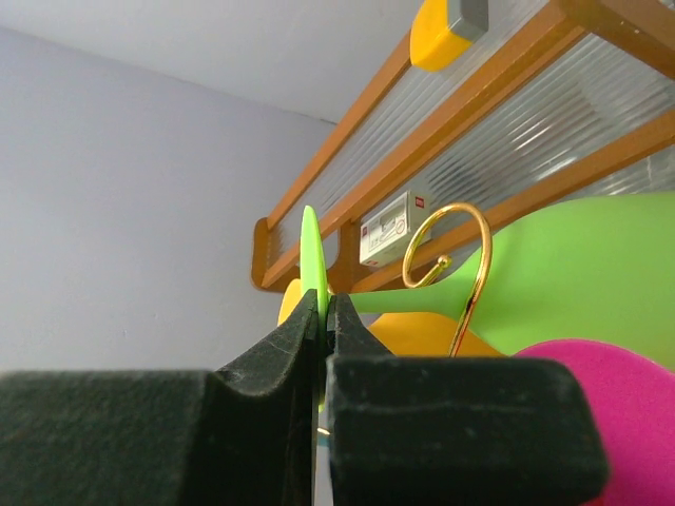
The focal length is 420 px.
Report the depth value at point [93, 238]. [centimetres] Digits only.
65.8
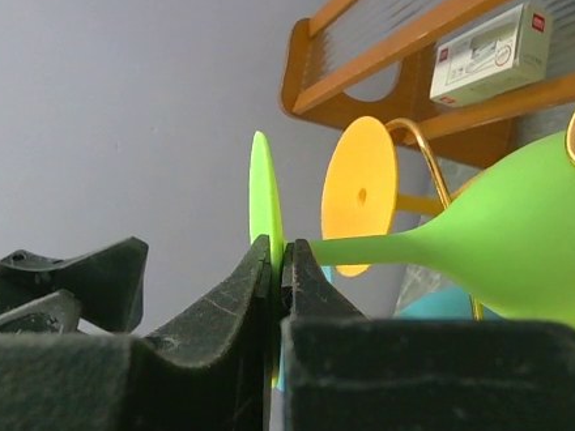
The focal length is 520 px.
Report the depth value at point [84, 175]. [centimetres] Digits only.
67.3
